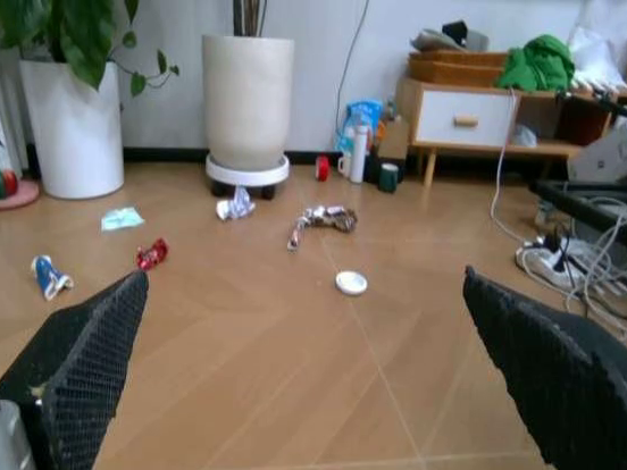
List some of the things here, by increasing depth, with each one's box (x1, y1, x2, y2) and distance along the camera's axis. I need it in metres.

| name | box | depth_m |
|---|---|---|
| crushed blue can | [31, 255, 74, 301] | 1.012 |
| white round lid | [335, 270, 368, 296] | 1.118 |
| crushed red can | [136, 238, 168, 271] | 1.163 |
| light blue face mask | [101, 207, 144, 232] | 1.385 |
| crumpled paper | [287, 205, 358, 252] | 1.449 |
| white plant pot | [202, 36, 294, 170] | 1.465 |
| white plant pot | [20, 60, 124, 199] | 1.480 |
| crumpled paper | [216, 186, 256, 221] | 1.484 |
| dark green cup | [378, 163, 399, 193] | 1.803 |
| green cloth | [496, 35, 575, 91] | 1.804 |
| wooden cabinet | [396, 78, 610, 186] | 1.806 |
| white bottle | [350, 126, 369, 184] | 1.855 |

